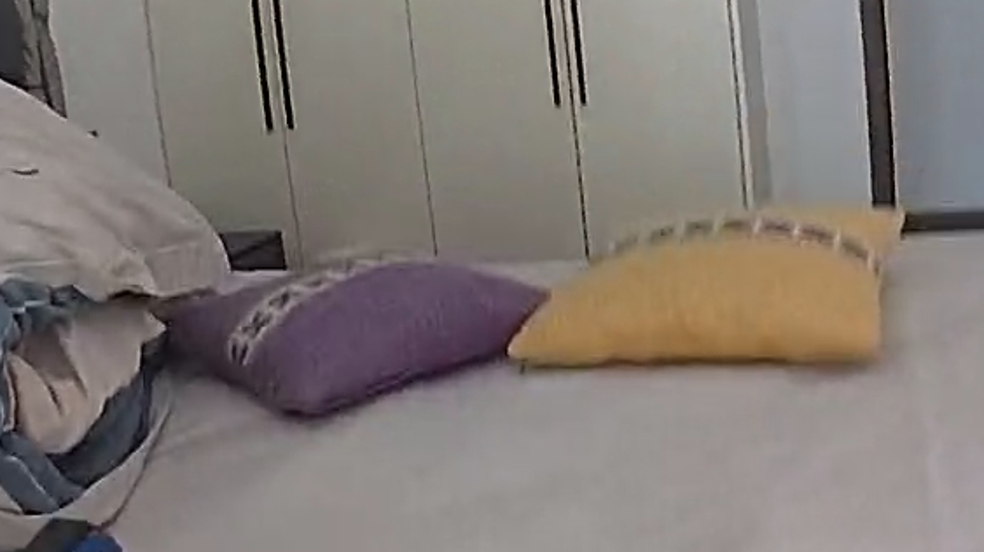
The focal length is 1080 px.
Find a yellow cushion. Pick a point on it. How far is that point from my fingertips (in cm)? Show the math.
Where the fingertips would meet: at (571, 507), depth ≈ 12.9 cm
Yellow cushion: at (782, 280), depth ≈ 124.3 cm
Forward = object depth - fingertip depth = 124.3 - 12.9 = 111.4 cm
Right of the fingertips ≈ 25.6 cm
Down from the fingertips ≈ 4.4 cm
Total distance = √(forward² + right² + down²) = √(111.4² + 25.6² + 4.4²) = 114.4 cm
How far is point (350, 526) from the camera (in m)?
0.933
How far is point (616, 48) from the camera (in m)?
2.609
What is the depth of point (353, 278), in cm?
135.1
